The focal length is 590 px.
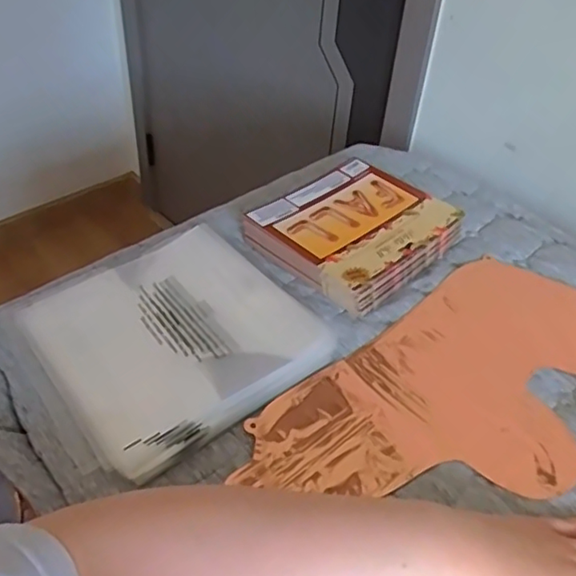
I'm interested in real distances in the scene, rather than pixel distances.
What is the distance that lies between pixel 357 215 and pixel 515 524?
1.182 ft

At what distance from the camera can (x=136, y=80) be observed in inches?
69.73

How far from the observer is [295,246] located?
63.6cm

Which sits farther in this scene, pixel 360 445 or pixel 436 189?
pixel 436 189

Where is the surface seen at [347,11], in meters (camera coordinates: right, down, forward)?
(0.109, -0.507, 1.062)

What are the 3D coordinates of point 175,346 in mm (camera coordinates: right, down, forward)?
(-101, 52, 531)

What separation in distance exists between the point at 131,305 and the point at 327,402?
0.205 m

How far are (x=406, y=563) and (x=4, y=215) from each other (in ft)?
4.879

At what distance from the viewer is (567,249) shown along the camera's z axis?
705 millimetres

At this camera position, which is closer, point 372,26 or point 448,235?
point 448,235

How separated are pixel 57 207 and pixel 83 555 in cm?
142.3

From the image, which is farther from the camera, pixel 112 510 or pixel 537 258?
pixel 537 258

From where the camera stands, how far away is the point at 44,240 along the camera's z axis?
62.91 inches

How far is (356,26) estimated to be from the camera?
3.459 ft

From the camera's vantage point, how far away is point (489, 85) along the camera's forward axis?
3.047 ft

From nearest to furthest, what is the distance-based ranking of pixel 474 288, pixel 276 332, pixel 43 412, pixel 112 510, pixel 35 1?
1. pixel 112 510
2. pixel 43 412
3. pixel 276 332
4. pixel 474 288
5. pixel 35 1

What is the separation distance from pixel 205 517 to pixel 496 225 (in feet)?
1.669

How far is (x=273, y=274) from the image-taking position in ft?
2.125

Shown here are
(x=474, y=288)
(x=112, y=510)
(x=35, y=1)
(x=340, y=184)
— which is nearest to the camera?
(x=112, y=510)

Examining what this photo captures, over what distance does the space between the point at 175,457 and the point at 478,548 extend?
0.736 ft

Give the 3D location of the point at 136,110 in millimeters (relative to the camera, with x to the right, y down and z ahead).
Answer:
(-455, -534, 1740)

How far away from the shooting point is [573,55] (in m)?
0.838

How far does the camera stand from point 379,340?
57.3 cm
